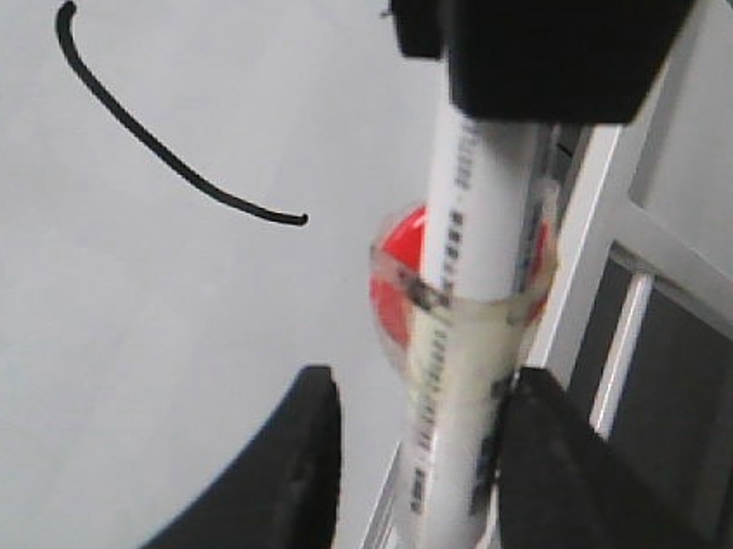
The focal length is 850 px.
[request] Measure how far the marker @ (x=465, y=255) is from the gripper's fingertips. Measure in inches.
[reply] 1.1 in.
